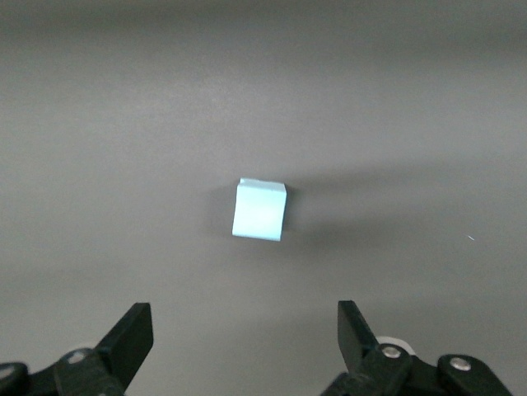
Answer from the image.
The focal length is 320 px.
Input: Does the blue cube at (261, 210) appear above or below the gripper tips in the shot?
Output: above
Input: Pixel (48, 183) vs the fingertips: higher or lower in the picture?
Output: higher
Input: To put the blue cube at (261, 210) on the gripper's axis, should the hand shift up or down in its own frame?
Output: up
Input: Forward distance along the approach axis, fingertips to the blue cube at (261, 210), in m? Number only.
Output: 0.206
